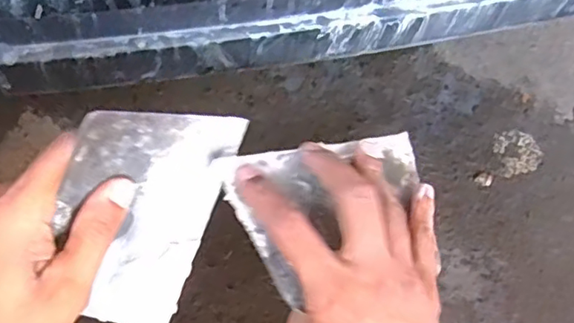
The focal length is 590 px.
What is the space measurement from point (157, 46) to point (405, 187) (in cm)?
23.6

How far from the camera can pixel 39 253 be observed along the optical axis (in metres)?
0.29

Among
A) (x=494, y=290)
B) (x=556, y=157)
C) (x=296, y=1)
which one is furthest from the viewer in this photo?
(x=556, y=157)

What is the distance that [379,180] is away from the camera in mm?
365

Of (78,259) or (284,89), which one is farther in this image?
(284,89)

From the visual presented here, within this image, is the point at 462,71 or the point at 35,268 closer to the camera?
the point at 35,268

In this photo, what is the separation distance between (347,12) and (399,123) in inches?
23.98

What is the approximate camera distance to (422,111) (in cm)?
111.0

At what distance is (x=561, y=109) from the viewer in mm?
1126

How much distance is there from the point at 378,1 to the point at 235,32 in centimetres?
12.7

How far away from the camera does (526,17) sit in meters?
0.58

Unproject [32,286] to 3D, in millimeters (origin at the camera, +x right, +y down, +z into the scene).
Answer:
(-126, 62, 288)

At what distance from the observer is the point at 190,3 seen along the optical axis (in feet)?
1.50

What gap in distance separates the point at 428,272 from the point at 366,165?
0.244ft

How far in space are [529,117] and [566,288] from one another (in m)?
0.33

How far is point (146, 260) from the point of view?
359mm

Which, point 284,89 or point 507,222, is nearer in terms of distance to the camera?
point 507,222

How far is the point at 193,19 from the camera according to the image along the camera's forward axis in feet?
1.58

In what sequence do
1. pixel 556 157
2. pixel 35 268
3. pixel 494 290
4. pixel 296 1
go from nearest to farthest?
pixel 35 268 < pixel 296 1 < pixel 494 290 < pixel 556 157

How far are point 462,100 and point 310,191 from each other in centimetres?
83.7

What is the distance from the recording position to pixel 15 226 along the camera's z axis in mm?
285

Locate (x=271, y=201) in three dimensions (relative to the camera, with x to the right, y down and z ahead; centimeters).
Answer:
(-0.9, 2.2, 32.1)

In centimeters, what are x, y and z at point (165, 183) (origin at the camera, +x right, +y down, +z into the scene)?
(-7.2, 1.3, 34.7)
